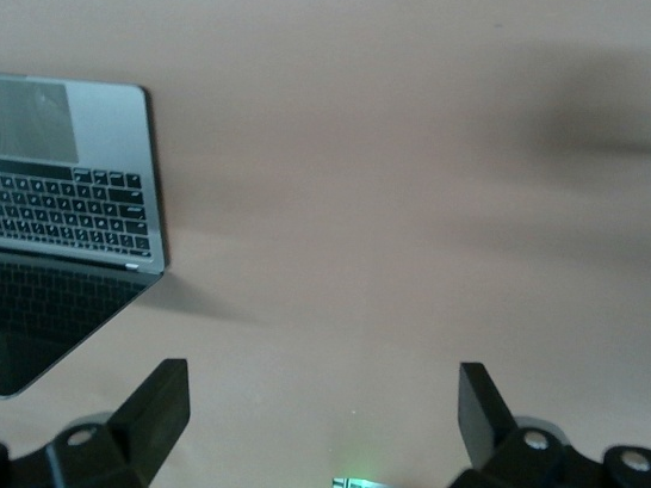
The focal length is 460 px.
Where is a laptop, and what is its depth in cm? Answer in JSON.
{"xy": [70, 238], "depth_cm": 53.0}
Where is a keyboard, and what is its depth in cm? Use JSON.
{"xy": [86, 208], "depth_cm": 51.0}
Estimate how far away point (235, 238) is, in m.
0.502
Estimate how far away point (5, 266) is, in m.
0.525
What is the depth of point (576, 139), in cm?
41.3
